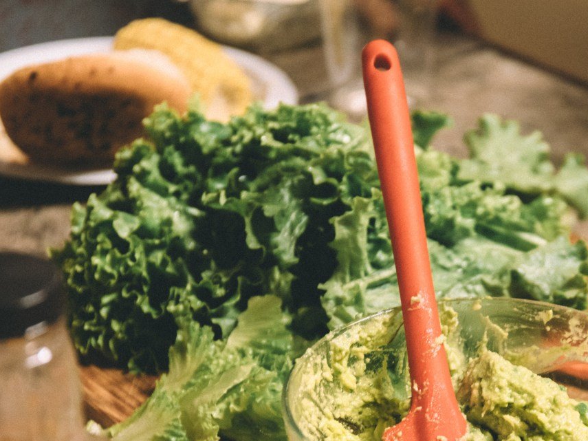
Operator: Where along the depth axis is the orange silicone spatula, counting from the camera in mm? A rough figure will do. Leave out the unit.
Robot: 756
